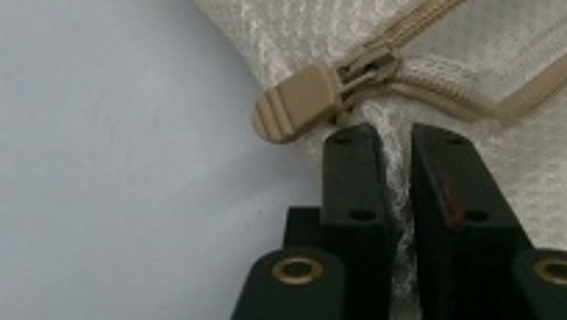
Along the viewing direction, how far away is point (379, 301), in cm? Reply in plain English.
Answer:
The camera is separated from point (379, 301) by 7.9 cm.
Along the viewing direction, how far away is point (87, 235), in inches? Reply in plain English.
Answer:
Seen from the camera, point (87, 235) lies at a depth of 5.1 in.
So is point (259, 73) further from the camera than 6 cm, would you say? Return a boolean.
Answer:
true
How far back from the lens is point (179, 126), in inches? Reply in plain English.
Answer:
The range from the camera to point (179, 126) is 5.6 in.
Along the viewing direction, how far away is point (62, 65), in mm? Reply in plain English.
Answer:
From the viewpoint of this photo, point (62, 65) is 157 mm away.
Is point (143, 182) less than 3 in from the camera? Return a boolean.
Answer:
false
